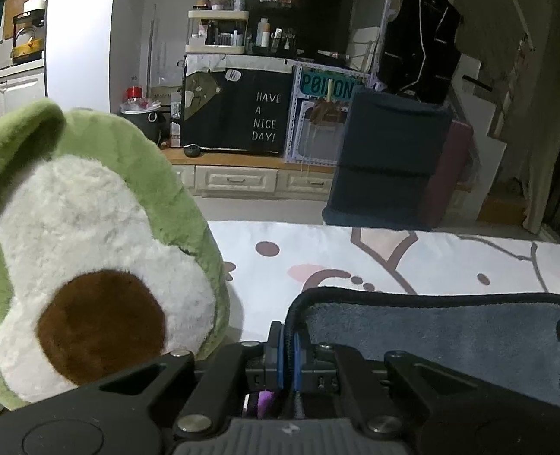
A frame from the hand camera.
<question>Not the pixel distance, the real one: how far is pixel x=444, y=16 from pixel x=200, y=16?
A: 1.342 m
B: 0.297 m
C: 0.631 m</question>
<answer>A</answer>
<question>Not the pixel distance, the real one: how far is pixel x=353, y=106 from pixel x=421, y=187?
A: 0.414 m
B: 0.721 m
C: 0.238 m</question>
<answer>A</answer>
<question>Not the pixel distance, the real one: how far is pixel x=205, y=413 from pixel x=390, y=141?
A: 1.022 m
B: 1.963 m</question>
<answer>A</answer>
<question>Distance of pixel x=353, y=106 from the lens?
A: 1.909 m
B: 0.894 m
C: 8.710 m
D: 4.078 m</question>
<answer>B</answer>
<question>Is pixel x=205, y=413 nearer the camera than pixel x=390, y=141, or is it the reverse?
A: pixel x=390, y=141
B: pixel x=205, y=413</question>
<answer>B</answer>
<question>Camera-to-pixel x=421, y=187 range?
A: 0.624 m
B: 0.356 m
C: 1.093 m
D: 0.203 m</question>
<answer>C</answer>
<question>Depth estimate for pixel x=233, y=165, please.
A: 0.923 m
B: 1.837 m
C: 1.302 m</question>
<answer>B</answer>
